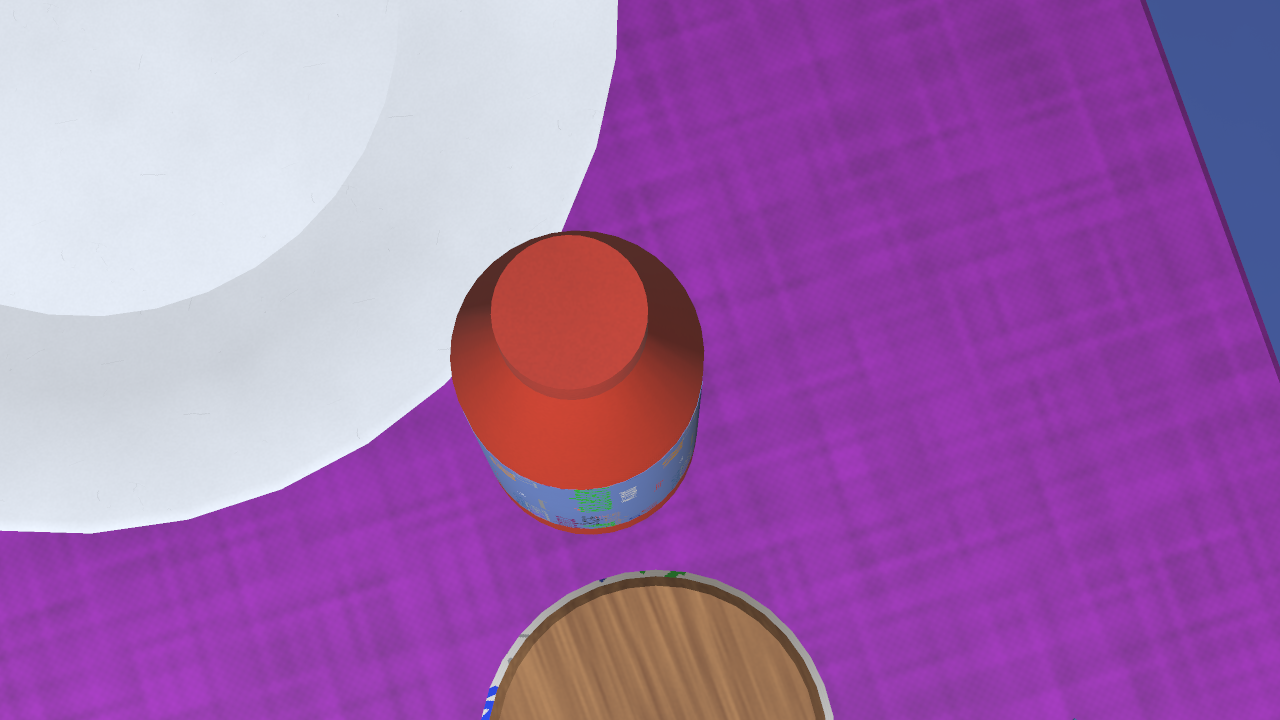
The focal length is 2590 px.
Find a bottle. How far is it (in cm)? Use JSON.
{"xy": [581, 379], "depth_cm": 49.1}
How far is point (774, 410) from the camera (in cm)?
64.9
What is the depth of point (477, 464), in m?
0.647
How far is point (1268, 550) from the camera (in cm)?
64.2
